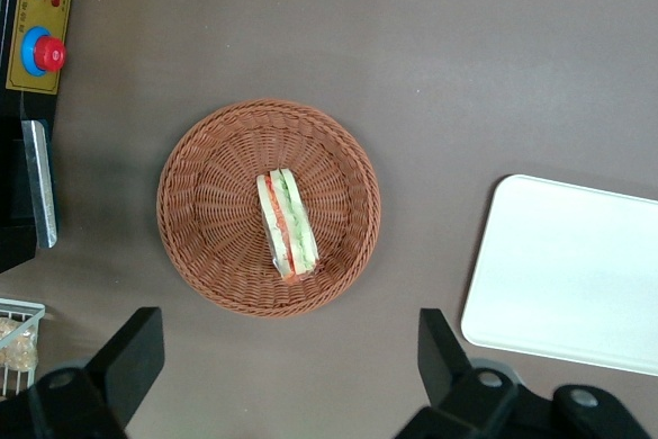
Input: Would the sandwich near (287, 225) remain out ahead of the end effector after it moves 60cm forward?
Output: No.
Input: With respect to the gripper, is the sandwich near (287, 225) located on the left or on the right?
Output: Pretty sure it's left.
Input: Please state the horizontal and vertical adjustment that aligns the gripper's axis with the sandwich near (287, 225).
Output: It's 3.4cm to the left and 7.1cm down in the gripper's frame.
